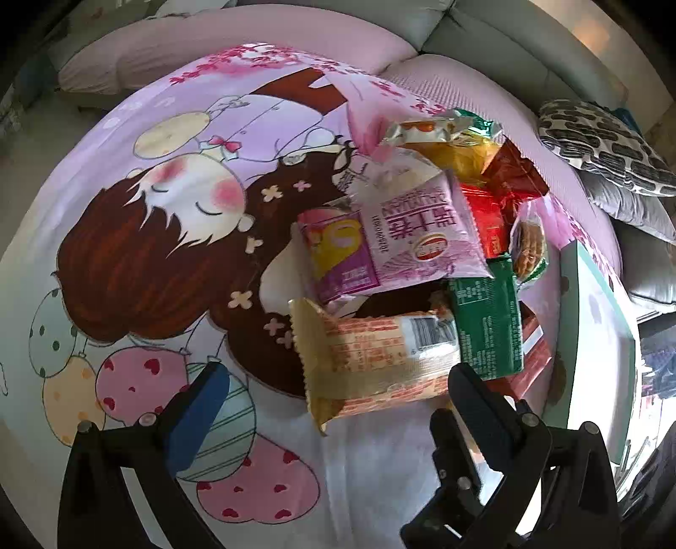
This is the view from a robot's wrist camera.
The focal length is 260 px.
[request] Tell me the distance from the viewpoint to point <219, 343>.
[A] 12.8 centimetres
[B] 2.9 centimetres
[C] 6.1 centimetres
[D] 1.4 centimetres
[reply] A
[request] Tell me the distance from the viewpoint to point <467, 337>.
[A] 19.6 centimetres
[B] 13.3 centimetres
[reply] B
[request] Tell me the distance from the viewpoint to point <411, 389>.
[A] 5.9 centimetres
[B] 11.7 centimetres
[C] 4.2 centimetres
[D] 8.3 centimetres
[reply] B
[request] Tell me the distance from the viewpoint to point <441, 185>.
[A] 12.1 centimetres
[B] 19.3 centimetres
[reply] A
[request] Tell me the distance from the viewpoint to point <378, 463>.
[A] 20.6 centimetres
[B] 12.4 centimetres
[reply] B
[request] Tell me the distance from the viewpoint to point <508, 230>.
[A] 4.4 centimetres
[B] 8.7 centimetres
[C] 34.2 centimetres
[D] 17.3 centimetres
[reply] D
